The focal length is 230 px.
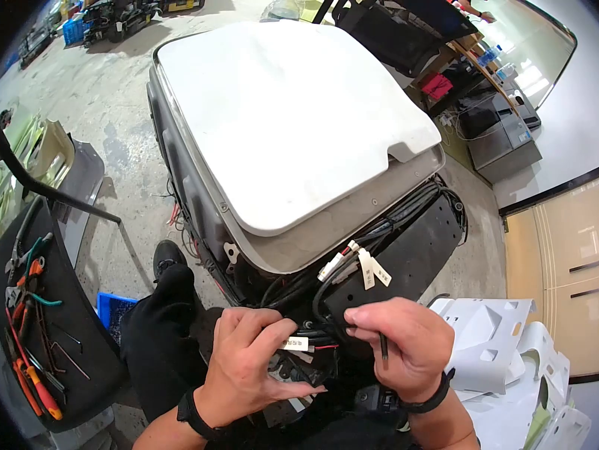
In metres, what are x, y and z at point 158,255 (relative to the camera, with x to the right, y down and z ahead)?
(-0.458, 0.091, 0.646)

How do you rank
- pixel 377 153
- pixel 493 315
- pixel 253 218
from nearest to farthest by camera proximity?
pixel 253 218 < pixel 377 153 < pixel 493 315

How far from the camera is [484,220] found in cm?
153.0

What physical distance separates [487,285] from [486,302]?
87.1 cm

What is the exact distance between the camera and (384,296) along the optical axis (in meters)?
0.226

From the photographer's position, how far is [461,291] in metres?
1.122

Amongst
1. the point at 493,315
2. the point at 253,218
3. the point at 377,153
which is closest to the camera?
the point at 253,218

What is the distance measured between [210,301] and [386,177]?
0.656 metres

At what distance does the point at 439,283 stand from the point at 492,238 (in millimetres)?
1070

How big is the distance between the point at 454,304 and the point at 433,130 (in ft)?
2.907

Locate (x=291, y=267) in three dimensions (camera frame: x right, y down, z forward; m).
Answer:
(-0.008, 0.037, 0.201)

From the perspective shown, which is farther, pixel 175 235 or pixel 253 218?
pixel 175 235

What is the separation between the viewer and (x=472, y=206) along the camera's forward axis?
1561mm

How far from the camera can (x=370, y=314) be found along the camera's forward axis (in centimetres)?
14.0

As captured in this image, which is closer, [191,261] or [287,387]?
[287,387]

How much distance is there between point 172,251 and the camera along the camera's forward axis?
2.193 feet

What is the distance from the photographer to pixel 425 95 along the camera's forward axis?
1.745 metres

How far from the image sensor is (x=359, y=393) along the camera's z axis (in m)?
0.197

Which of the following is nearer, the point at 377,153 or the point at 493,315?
the point at 377,153

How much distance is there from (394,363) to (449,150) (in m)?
2.068

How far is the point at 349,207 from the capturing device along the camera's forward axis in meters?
0.247

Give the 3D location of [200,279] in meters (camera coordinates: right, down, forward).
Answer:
(-0.334, 0.176, 0.708)

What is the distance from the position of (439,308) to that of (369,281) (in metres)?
0.950
